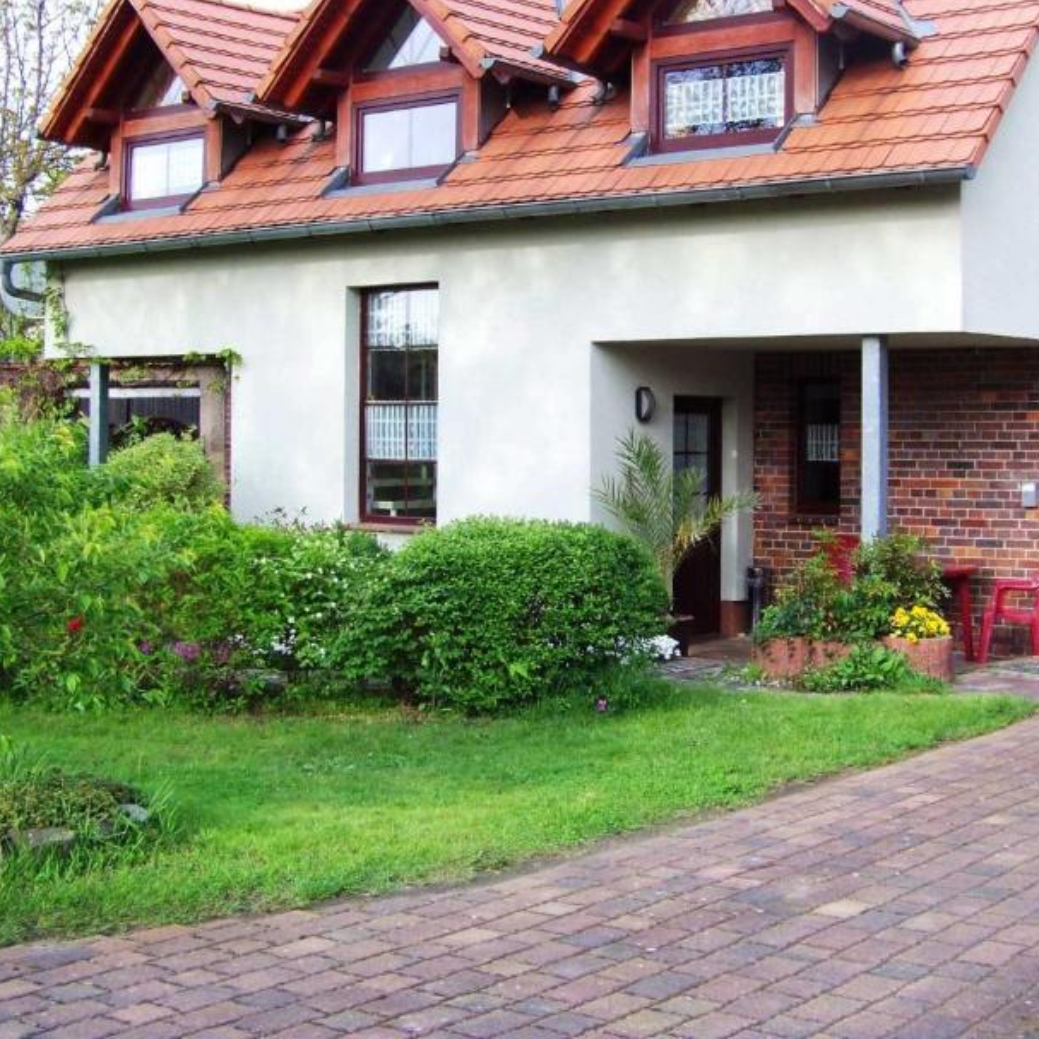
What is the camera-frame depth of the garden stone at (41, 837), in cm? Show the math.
Edges: (14, 842), (75, 834)
Physical span parallel to the image plane ≈ 26.2 cm
Apparent span = √((75 - 14)² + (842 - 834)²) = 62 px
Focal length ≈ 1680 px
Depth = focal length · physical span / apparent span = 1680 · 26.2 / 62 = 709.9 cm
